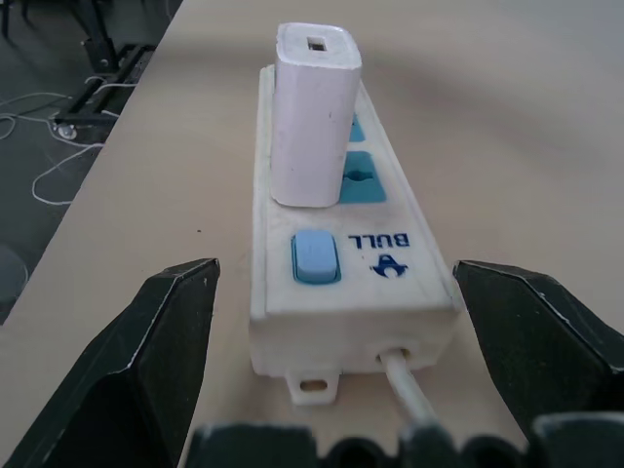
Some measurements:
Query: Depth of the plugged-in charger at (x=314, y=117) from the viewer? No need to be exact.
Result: 4 inches
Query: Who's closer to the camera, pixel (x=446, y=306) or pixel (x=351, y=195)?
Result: pixel (x=446, y=306)
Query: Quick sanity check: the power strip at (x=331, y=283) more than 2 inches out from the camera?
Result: yes
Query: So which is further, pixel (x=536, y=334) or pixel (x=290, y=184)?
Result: pixel (x=290, y=184)
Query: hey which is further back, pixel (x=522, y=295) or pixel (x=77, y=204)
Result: pixel (x=77, y=204)
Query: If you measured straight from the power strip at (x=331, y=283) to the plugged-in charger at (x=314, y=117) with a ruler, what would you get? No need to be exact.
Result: 2 inches
